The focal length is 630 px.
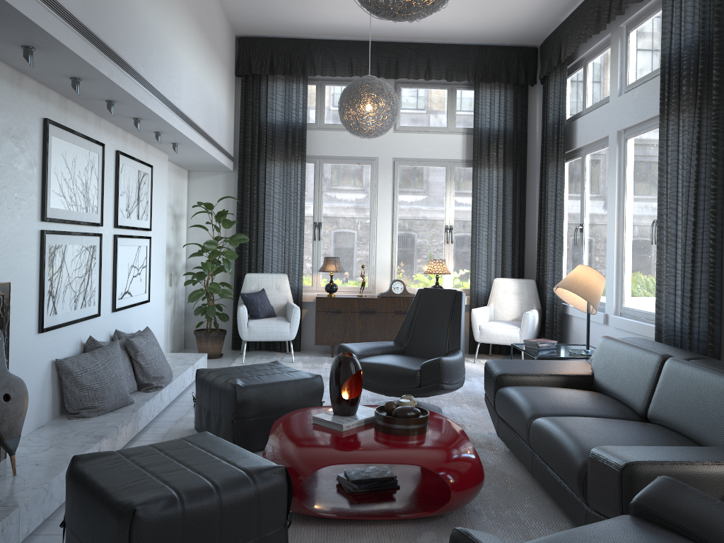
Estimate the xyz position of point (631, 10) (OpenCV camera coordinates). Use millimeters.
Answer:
(2073, -1814, 4828)

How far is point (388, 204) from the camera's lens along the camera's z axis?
22.2ft

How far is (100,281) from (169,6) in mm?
1810

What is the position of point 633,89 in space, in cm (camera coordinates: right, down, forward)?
(206, -119, 475)

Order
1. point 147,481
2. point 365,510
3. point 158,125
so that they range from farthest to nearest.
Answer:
point 158,125, point 365,510, point 147,481

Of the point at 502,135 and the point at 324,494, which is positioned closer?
the point at 324,494

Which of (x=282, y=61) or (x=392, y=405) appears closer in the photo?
(x=392, y=405)

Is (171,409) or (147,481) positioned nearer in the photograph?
(147,481)

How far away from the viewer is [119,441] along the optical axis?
3.27 meters

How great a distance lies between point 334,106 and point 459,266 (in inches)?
86.4

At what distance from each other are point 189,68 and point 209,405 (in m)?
2.50

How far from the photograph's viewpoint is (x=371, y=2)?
102 inches

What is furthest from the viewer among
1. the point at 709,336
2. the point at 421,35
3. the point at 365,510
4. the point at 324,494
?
the point at 421,35

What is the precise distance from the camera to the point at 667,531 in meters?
1.67

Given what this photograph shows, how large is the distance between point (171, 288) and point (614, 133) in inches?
167

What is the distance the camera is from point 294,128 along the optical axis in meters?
6.62

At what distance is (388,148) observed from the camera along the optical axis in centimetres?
675

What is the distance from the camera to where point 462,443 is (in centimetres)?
267

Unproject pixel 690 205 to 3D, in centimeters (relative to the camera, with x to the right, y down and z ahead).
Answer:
(197, -25, 376)

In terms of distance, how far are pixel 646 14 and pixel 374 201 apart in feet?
10.3

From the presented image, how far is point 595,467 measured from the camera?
219 cm

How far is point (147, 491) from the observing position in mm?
1842

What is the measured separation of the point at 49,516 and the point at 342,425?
122 centimetres
